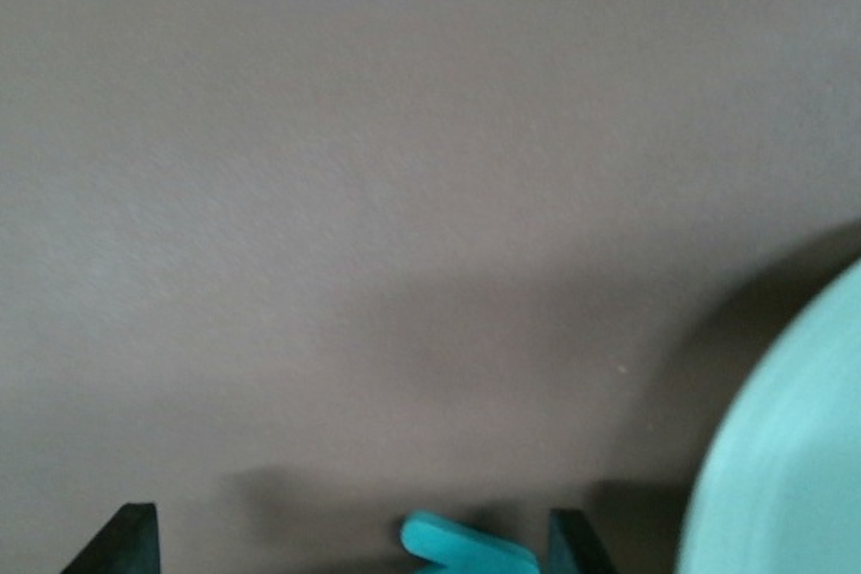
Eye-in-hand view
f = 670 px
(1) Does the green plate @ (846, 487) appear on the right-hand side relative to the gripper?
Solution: Yes.
